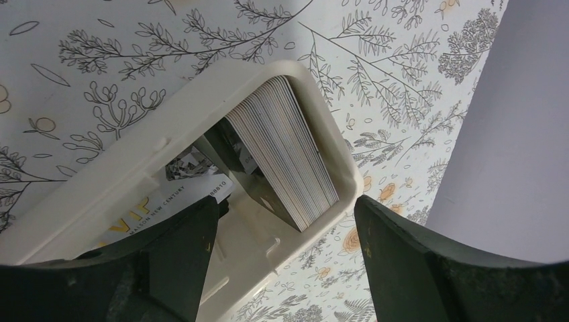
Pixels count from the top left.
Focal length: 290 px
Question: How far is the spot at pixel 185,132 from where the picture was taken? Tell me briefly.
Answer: In camera coordinates, the spot at pixel 185,132 has a depth of 3.9 inches.

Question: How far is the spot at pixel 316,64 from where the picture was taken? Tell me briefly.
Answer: In camera coordinates, the spot at pixel 316,64 has a depth of 7.1 inches.

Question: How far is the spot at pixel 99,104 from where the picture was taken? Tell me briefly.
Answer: In camera coordinates, the spot at pixel 99,104 has a depth of 5.4 inches.

